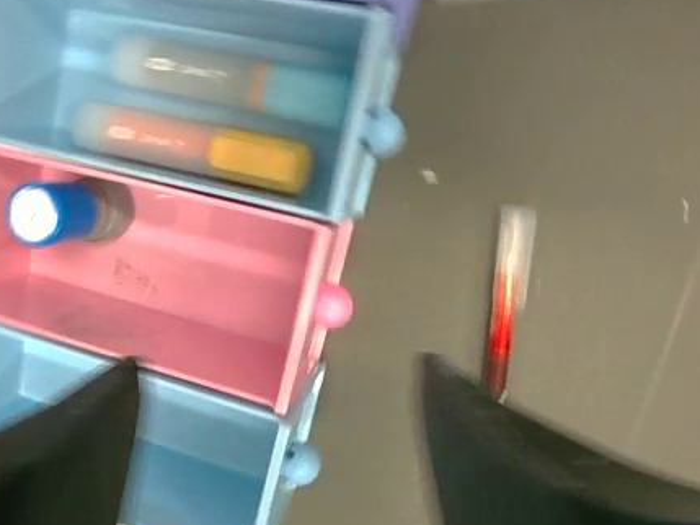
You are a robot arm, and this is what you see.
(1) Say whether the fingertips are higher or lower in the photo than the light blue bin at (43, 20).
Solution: lower
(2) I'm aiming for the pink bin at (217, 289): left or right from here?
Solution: left
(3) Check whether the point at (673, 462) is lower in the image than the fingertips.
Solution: yes
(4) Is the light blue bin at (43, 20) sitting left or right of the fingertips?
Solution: left
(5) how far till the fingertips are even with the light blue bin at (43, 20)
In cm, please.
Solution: 20.4
